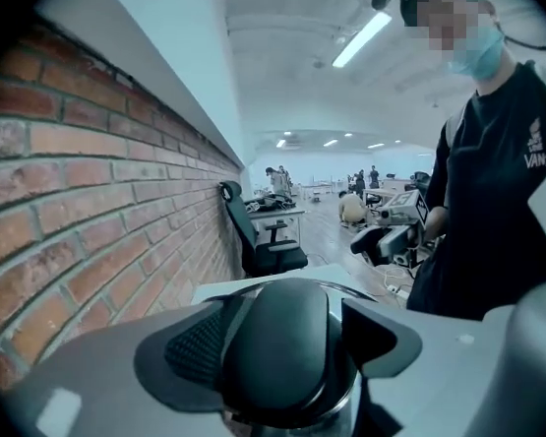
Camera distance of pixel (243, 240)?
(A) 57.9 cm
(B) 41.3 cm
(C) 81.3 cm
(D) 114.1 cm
D
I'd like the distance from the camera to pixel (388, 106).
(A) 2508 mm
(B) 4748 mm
A
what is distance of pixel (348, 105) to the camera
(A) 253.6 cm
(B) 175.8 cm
A
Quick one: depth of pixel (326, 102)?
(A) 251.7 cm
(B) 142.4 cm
A
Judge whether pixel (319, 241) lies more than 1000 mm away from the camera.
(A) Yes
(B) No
A
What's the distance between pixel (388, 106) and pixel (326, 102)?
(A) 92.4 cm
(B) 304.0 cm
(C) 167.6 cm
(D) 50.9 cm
C
